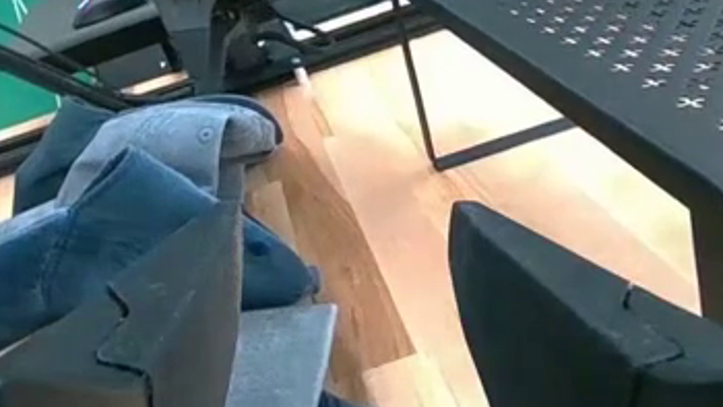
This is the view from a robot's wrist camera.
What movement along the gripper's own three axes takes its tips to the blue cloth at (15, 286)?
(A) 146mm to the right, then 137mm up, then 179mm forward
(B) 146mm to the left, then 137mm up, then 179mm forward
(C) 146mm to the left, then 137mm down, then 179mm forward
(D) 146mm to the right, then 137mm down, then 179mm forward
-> C
